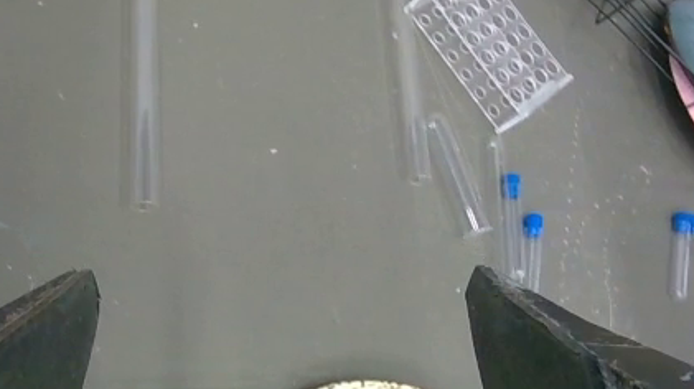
(1) For someone behind the camera facing the same way, is the test tube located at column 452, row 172 on their right-hand side?
1. yes
2. no
Solution: 1
(2) If this photo were placed immediately to the right of another photo, would the test tube be closer to the join than to this photo's outer edge?
1. yes
2. no
Solution: 2
